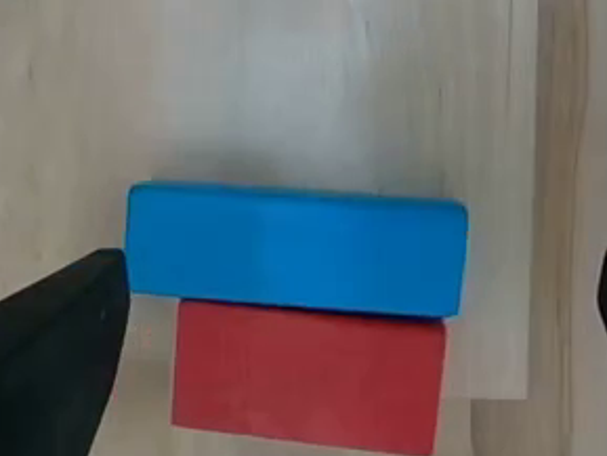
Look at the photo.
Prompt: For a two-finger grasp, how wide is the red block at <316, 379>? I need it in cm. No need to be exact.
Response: 3 centimeters

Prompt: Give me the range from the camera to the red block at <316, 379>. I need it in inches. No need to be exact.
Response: 6 inches

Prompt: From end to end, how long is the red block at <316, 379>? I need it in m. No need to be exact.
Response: 0.06 meters

